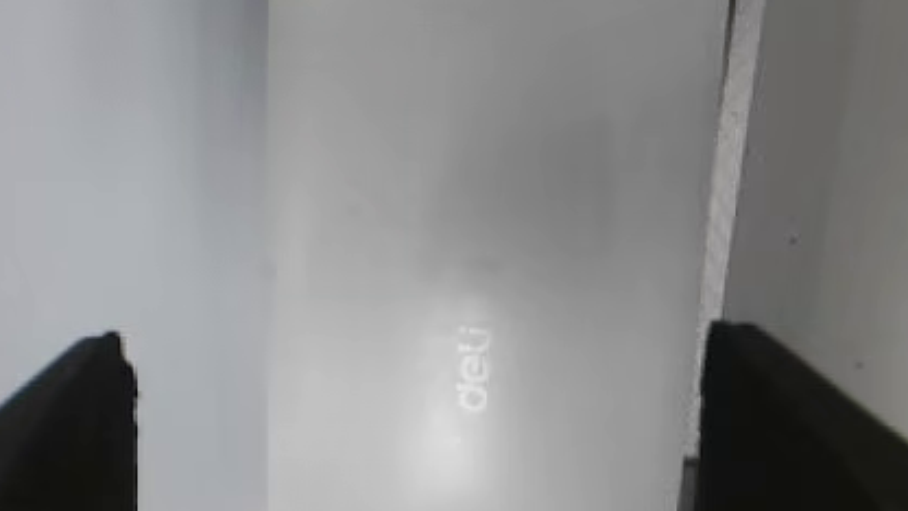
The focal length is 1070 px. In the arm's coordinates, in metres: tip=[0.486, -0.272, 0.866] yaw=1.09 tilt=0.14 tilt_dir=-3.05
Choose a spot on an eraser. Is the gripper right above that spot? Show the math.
Eraser: at (481, 239)
Going straight down, the gripper lands at: (423, 287)
Gap right in the picture: about 0.007 m
Gap up in the picture: about 0.007 m
Picture right, in the arm's axes = (cos(yaw), sin(yaw)) = (cos(1.09), sin(1.09)) = (0.462, 0.887)
Picture up, in the arm's axes = (-sin(yaw), cos(yaw)) = (-0.887, 0.462)
Move = gap right * picture right + gap up * picture up = 0.007 * (0.462, 0.887) + 0.007 * (-0.887, 0.462) = (-0.003, 0.009) m
Target = tip + move = (0.486, -0.272) + (-0.003, 0.009) = (0.483, -0.263) m
Distance to move = sqrt((-0.003)^2 + 0.009^2) = 0.009 m
Lined up (within 0.02 m)? 0.009 < 0.02, so yes
